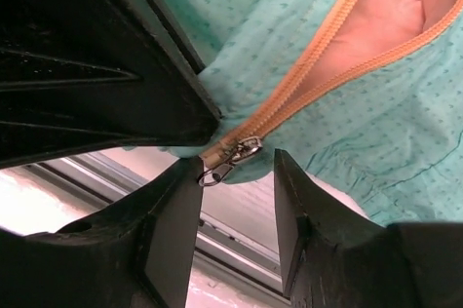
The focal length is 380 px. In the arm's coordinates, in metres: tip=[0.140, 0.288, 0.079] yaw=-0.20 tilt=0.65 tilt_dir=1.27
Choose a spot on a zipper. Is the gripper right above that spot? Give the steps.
Zipper: pixel (269, 105)
Where the gripper would land: (237, 159)
Offset right in the image ≈ 0.012 m
Offset up in the image ≈ 0.024 m
Image right, in the arm's axes = (cos(yaw), sin(yaw)) = (cos(-0.20), sin(-0.20)) = (0.980, -0.199)
Image up, in the arm's axes = (-sin(yaw), cos(yaw)) = (0.199, 0.980)
Move = offset right × image right + offset up × image up = 0.012 × (0.980, -0.199) + 0.024 × (0.199, 0.980) = (0.017, 0.021) m
Target = tip + move = (0.140, 0.288) + (0.017, 0.021) = (0.157, 0.309) m
Length of the move = √(0.017² + 0.021²) = 0.027 m
Lined up (within 0.02 m)? 0.027 ≥ 0.02, so no
